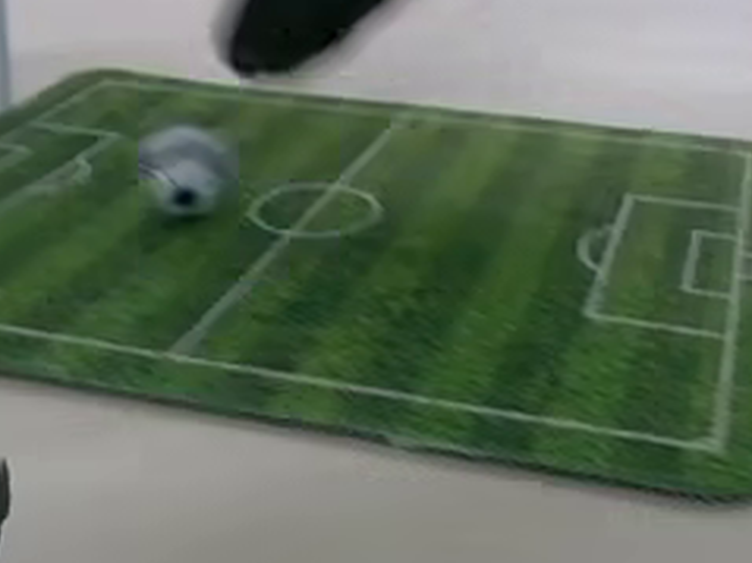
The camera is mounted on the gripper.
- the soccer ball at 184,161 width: 24 millimetres.
